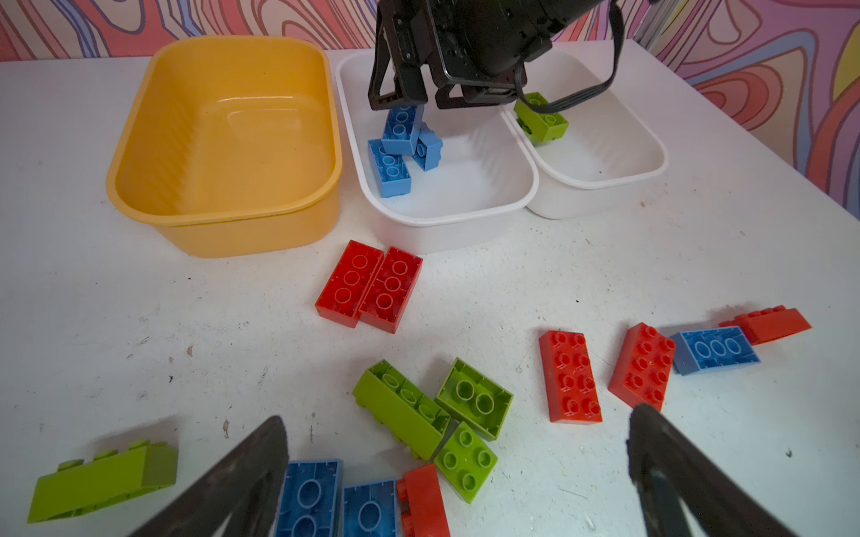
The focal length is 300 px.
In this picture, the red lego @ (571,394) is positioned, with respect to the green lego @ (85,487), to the right.
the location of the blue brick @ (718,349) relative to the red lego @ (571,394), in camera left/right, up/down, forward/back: 14.9 centimetres to the right, 2.1 centimetres up and 4.0 centimetres forward
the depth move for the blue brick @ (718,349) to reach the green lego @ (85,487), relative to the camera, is closer
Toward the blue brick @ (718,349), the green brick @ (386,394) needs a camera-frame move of 28.5 centimetres to the right, 0.8 centimetres up and 7.1 centimetres forward.
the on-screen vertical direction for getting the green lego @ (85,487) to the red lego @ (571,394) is up
